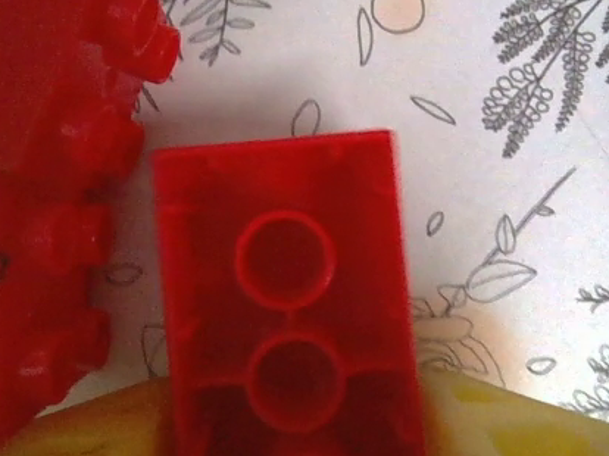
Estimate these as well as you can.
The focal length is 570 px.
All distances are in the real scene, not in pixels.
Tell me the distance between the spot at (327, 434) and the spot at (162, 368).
Looks like 3.2 cm.
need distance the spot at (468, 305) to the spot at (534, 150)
Around 2.9 cm, point to point.
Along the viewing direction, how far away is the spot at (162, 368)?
The spot at (162, 368) sits about 9.7 cm away.
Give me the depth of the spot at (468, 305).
9.8 cm.
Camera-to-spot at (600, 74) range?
The camera is 9.8 cm from the spot at (600, 74).
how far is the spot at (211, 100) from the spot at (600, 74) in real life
Looks like 6.7 cm.
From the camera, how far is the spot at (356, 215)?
It's about 7.9 cm away.
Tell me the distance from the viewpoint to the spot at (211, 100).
9.6 cm, roughly.
